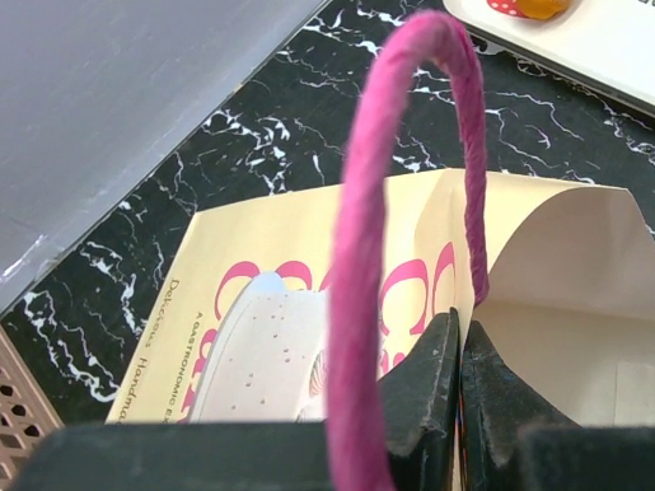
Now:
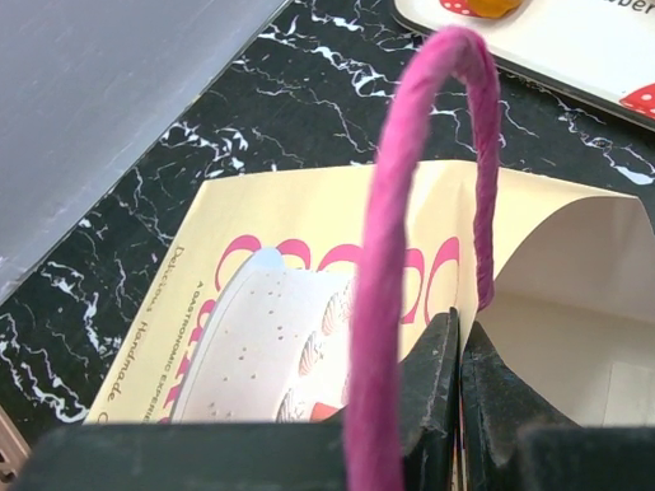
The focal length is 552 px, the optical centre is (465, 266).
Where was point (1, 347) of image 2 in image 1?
[39, 324]
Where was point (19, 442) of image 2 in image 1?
[54, 418]
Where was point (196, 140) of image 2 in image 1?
[238, 128]
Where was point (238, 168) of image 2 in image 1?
[279, 158]
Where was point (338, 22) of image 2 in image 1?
[384, 17]
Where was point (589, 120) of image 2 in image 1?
[635, 125]
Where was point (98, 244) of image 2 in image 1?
[137, 227]
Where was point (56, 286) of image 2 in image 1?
[94, 266]
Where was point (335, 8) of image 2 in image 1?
[380, 3]
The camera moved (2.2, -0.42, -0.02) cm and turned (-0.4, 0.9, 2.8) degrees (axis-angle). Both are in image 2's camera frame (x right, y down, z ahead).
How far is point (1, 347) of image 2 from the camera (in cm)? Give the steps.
Same point in image 1: (39, 324)
Lens distortion: too large to triangulate
Estimated depth ≈ 43.3 cm
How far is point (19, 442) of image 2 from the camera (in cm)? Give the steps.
Same point in image 1: (54, 418)
Lens distortion: too large to triangulate
Estimated depth ≈ 39.1 cm
